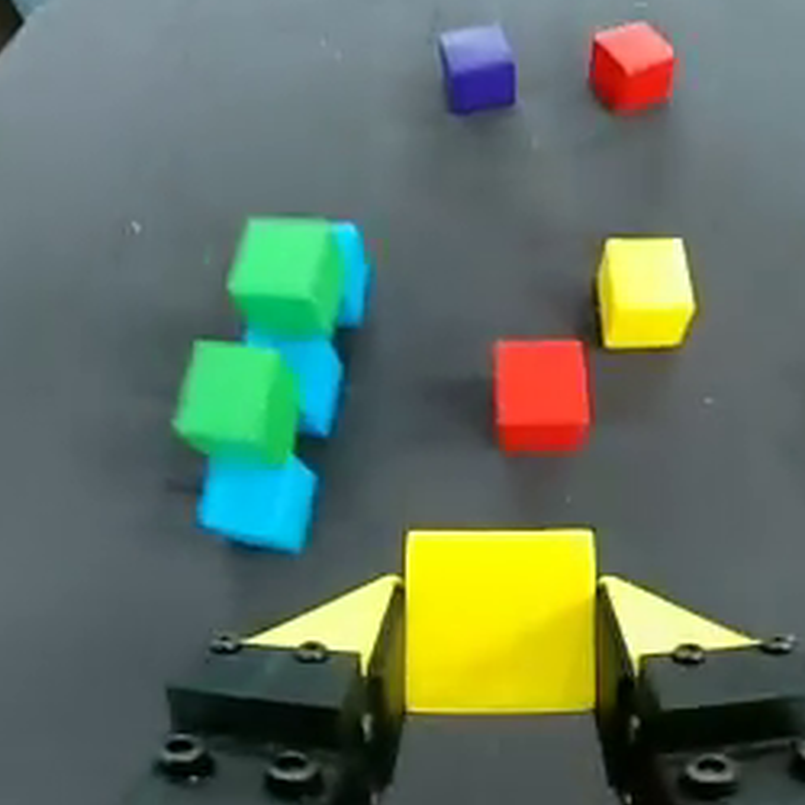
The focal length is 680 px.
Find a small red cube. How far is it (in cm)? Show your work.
Position in the image: (542, 378)
Endpoints: (497, 397), (587, 397)
Size in the image = 587 − 497 = 90 px
Actual size ≈ 3.1 cm
Depth = focal length × actual size ÷ size in the image = 680 × 3.1 ÷ 90 = 23.4 cm
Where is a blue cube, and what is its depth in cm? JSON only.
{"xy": [255, 507], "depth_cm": 21.1}
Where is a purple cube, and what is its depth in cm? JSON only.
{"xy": [478, 56], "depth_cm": 30.6}
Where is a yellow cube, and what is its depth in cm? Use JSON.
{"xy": [500, 603], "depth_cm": 10.4}
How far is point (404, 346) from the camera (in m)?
0.273
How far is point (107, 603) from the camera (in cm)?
22.5
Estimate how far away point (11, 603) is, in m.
0.222
